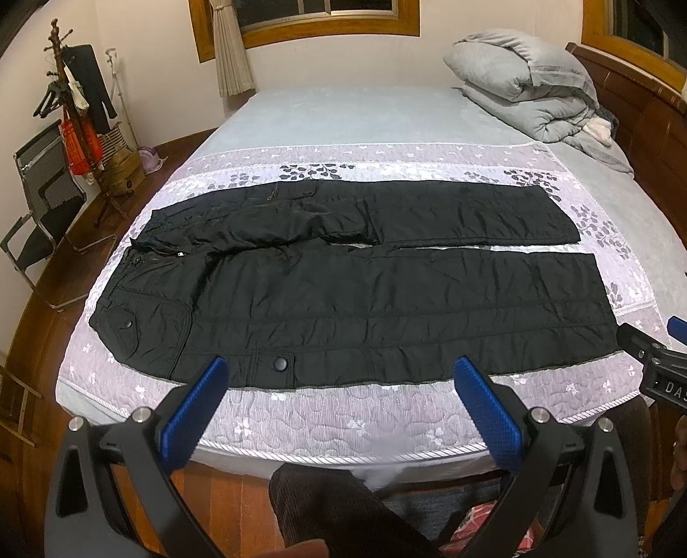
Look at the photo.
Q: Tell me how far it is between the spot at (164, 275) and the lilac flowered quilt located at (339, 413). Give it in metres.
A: In the real scene, the spot at (164, 275) and the lilac flowered quilt located at (339, 413) are separated by 0.369 meters, point to point.
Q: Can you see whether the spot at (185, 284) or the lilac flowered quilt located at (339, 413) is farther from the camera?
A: Out of the spot at (185, 284) and the lilac flowered quilt located at (339, 413), the one further from the camera is the spot at (185, 284).
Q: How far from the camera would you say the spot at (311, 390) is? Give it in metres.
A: From where the picture was taken, the spot at (311, 390) is about 0.307 meters away.
